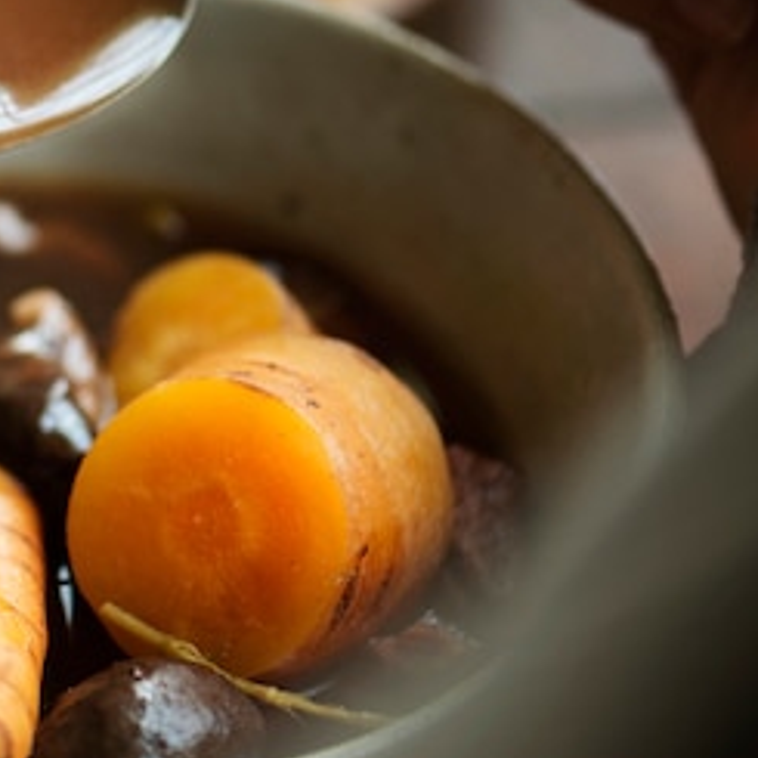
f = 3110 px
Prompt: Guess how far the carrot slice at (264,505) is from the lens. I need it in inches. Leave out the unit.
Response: 11.2

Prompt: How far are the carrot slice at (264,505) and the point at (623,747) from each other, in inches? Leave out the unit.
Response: 2.0

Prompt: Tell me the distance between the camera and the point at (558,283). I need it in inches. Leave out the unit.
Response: 12.2

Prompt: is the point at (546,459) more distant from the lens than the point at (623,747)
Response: Yes

